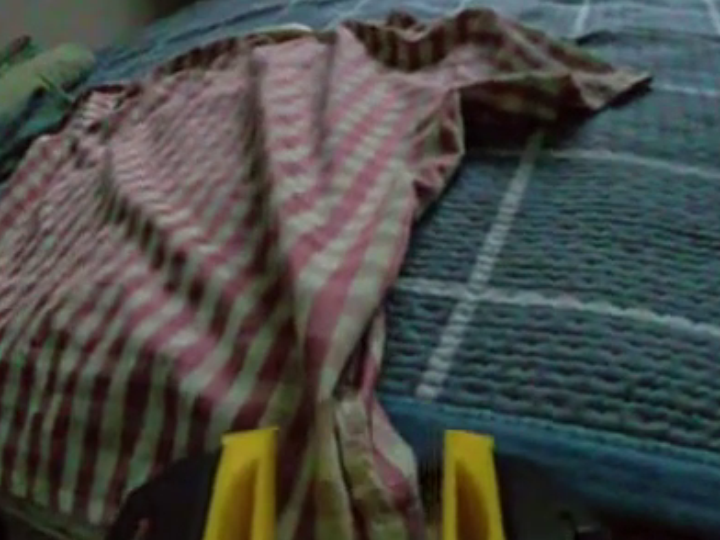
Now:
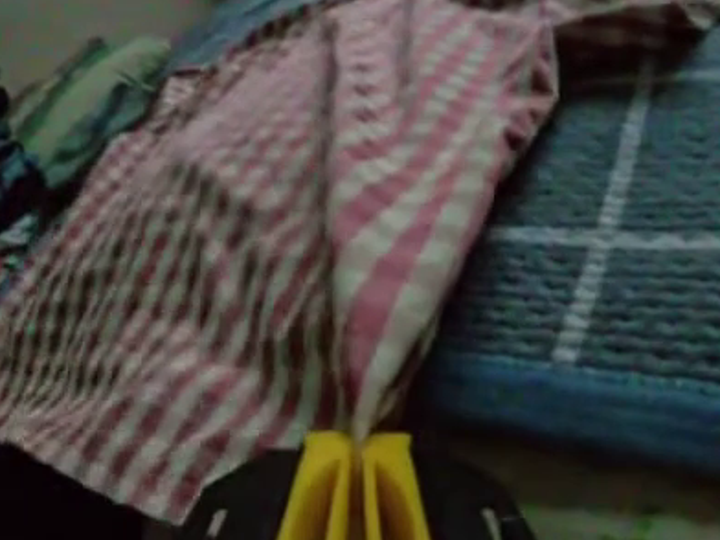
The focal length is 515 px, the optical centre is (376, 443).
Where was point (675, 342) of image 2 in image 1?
[525, 385]
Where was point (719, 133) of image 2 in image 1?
[589, 207]
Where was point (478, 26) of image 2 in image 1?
[393, 87]
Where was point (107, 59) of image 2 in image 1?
[31, 61]
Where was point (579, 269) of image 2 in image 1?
[447, 317]
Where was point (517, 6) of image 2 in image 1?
[431, 69]
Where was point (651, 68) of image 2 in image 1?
[537, 144]
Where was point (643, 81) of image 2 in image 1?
[528, 155]
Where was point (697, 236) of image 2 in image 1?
[555, 295]
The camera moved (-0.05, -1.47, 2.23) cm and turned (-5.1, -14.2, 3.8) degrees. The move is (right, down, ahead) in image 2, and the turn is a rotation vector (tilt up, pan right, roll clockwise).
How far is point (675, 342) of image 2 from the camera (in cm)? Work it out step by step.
In image 1: (525, 385)
Lens distortion: too large to triangulate
Depth: about 23.6 cm
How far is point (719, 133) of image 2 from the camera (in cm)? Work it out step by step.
In image 1: (589, 207)
Lens distortion: too large to triangulate
Depth: about 28.3 cm
